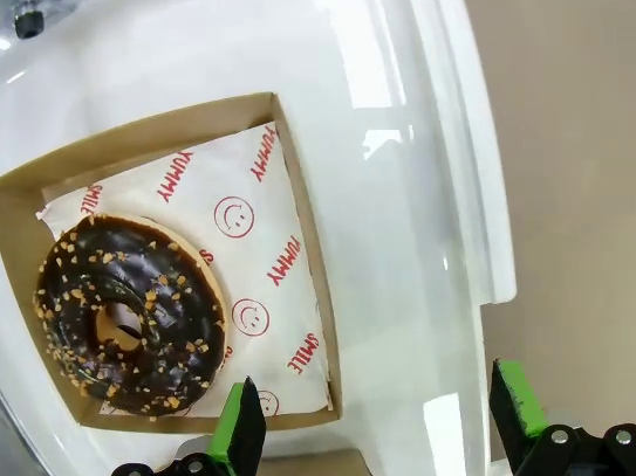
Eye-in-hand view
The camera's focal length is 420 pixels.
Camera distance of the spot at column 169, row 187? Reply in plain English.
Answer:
Measured from the camera, the spot at column 169, row 187 is 171 mm away.
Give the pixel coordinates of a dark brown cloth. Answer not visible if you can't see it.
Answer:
not visible
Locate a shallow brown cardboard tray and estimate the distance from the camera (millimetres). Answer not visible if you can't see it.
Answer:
column 138, row 140, 156 mm
